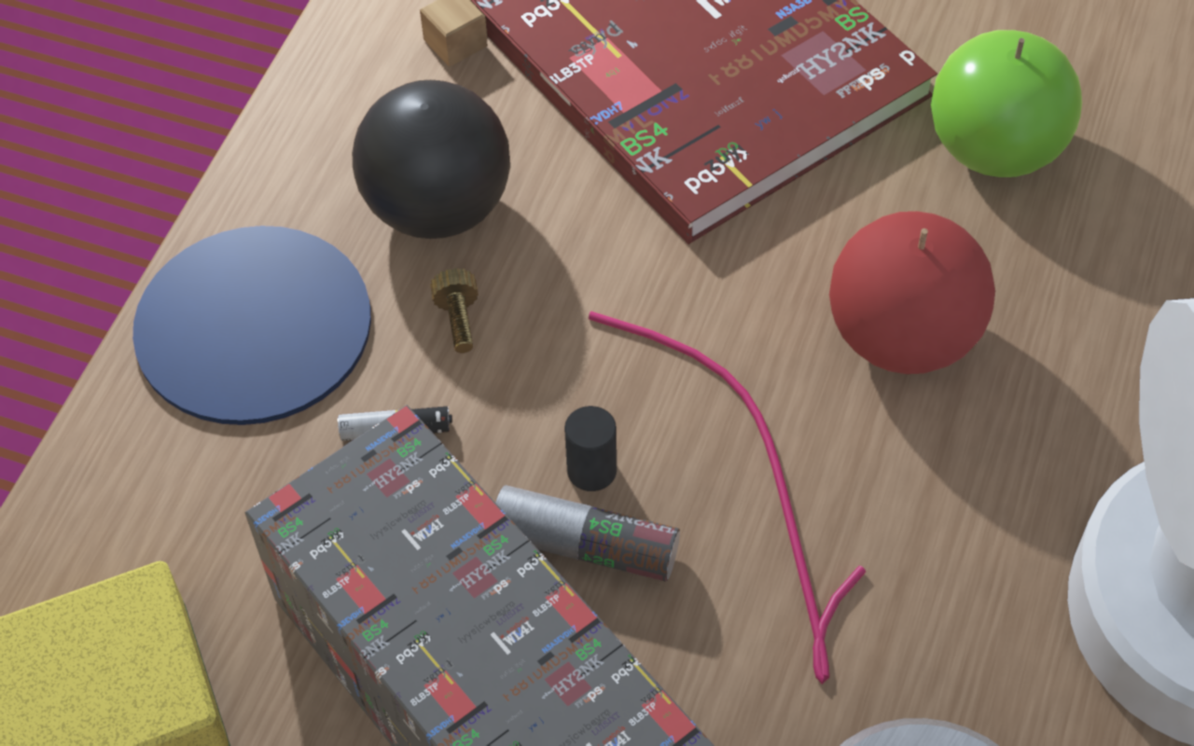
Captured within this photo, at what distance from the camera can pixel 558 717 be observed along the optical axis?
2.057 feet

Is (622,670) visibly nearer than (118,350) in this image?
Yes

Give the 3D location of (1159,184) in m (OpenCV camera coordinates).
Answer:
(0.246, -0.083, 0.835)

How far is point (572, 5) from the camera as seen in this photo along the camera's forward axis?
0.88m

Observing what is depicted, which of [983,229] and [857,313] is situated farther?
[983,229]

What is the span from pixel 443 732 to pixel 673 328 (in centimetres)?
23.4

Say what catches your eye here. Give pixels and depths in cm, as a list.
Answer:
- block [453,29]: 86.3 cm
- coaster [252,324]: 79.6 cm

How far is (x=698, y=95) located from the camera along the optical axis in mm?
847

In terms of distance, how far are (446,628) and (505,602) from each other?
0.86 inches

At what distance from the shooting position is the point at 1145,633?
67.8cm

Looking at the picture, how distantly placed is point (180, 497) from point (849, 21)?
1.206 ft

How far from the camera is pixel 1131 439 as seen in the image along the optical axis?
76.3cm

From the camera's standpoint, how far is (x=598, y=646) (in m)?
0.64

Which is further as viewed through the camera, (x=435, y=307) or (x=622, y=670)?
(x=435, y=307)

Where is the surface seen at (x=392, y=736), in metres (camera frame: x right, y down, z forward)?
(-0.073, 0.130, 0.682)

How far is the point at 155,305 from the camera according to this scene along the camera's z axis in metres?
0.80

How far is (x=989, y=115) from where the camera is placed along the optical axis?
0.80 meters

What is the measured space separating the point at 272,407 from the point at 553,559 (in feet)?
0.44
